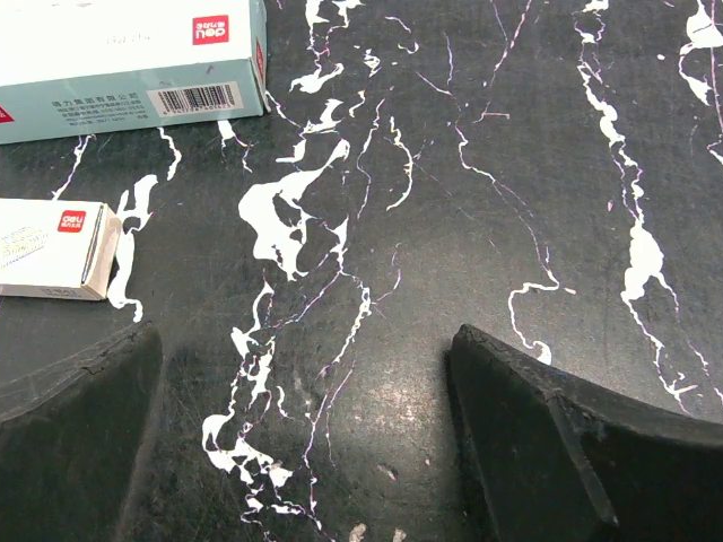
**Question:** Tell me the distance from the viewpoint to the spot at pixel x=223, y=253. No need to be exact. Don't use digits.
**Answer:** Seventeen centimetres.

**Question:** So how far away from us is the spot at pixel x=14, y=190 in this picture? No need to be exact. Don't use digits.
**Answer:** Seventeen centimetres.

**Question:** The spot at pixel x=206, y=446 — depth? No need to be exact. Don't use digits.
**Answer:** Fourteen centimetres.

**Question:** What depth does the camera see the spot at pixel x=665, y=264 at? No need to be exact. Don't use digits.
**Answer:** Seventeen centimetres.

**Question:** Along the viewing direction, how far away is the spot at pixel x=52, y=81? No need to be exact. Don't use digits.
**Answer:** Sixteen centimetres.

